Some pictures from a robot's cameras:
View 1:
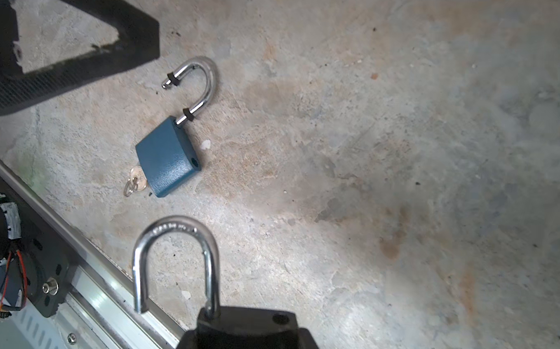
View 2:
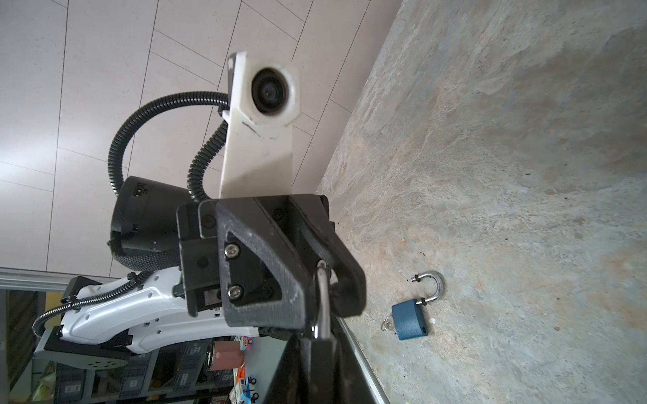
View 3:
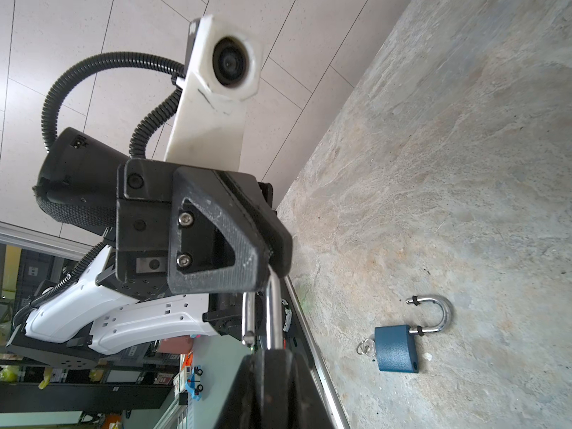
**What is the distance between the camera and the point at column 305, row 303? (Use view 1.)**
I'd estimate 18.4 centimetres.

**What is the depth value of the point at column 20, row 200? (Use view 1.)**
The camera is 24.3 centimetres from the point at column 20, row 200.

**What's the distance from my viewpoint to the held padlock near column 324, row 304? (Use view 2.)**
That's 7.6 centimetres.

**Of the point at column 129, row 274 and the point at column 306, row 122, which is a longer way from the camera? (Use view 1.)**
It would be the point at column 129, row 274.

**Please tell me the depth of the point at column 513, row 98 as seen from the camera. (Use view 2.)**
Roughly 27.7 centimetres from the viewpoint.

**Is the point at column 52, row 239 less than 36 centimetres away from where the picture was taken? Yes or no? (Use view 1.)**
yes

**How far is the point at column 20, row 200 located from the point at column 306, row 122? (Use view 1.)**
Just about 28.7 centimetres.

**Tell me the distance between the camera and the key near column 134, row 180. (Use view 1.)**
Approximately 21.8 centimetres.

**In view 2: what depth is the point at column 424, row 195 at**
Roughly 34.8 centimetres.

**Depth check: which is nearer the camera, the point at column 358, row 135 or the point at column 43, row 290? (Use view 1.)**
The point at column 358, row 135 is closest.

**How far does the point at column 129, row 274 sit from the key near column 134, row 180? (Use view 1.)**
My estimate is 7.7 centimetres.

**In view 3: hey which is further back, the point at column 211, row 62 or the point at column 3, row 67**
The point at column 3, row 67 lies farther out.

